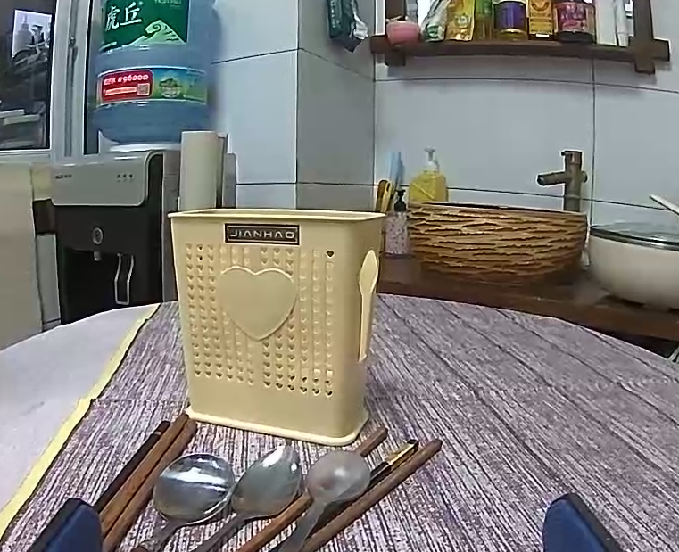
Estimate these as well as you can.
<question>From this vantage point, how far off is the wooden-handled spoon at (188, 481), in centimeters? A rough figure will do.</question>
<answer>27 centimeters</answer>
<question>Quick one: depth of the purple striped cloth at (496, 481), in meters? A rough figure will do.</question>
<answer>0.31 meters</answer>
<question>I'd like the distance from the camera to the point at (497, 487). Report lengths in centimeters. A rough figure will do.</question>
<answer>30 centimeters</answer>
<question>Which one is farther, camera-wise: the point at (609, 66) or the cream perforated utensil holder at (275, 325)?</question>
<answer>the point at (609, 66)</answer>
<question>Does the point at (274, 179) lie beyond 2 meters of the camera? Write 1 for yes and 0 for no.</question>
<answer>0</answer>
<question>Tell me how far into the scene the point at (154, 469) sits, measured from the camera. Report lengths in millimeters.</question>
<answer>302 millimeters</answer>
